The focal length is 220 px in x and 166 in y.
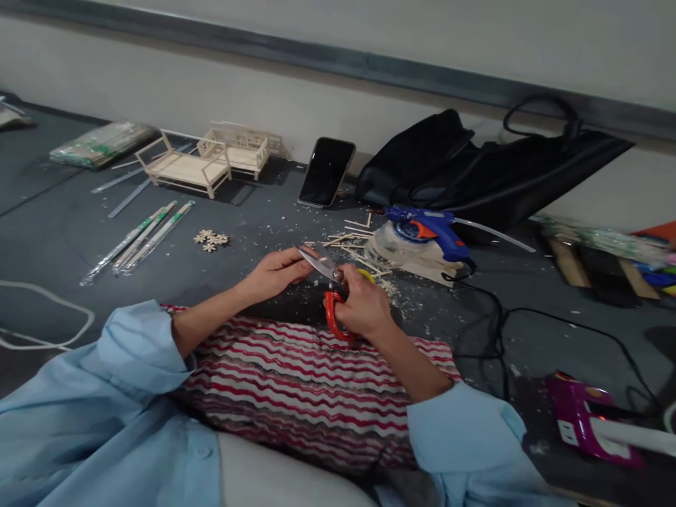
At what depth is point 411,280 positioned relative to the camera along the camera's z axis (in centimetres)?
43.7

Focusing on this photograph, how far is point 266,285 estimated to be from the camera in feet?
0.84

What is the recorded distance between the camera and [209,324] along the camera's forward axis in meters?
0.24

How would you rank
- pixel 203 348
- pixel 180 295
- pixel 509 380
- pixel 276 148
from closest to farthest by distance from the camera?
pixel 203 348, pixel 180 295, pixel 509 380, pixel 276 148

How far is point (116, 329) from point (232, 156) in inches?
18.50

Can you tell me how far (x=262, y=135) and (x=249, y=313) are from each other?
1.620ft

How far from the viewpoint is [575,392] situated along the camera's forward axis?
0.37 meters

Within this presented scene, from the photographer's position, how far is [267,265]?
0.26m

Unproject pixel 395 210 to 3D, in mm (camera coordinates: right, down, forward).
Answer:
(76, -79, 333)

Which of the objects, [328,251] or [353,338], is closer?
[353,338]

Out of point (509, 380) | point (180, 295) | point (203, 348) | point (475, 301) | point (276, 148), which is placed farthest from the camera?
point (276, 148)

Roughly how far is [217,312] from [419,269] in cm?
36.1

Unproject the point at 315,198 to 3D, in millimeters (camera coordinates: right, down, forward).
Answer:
(-52, -155, 468)

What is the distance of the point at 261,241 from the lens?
398 millimetres

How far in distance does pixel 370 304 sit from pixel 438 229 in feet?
0.53

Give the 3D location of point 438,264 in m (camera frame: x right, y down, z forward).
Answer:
(0.187, 0.029, 0.482)

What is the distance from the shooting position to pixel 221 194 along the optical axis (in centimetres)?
44.2

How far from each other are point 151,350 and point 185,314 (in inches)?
2.14

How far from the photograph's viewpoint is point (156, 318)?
225 millimetres

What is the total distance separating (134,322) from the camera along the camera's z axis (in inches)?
8.44

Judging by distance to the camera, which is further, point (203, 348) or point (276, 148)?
point (276, 148)

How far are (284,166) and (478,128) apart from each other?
0.41 m

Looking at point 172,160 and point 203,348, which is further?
point 172,160
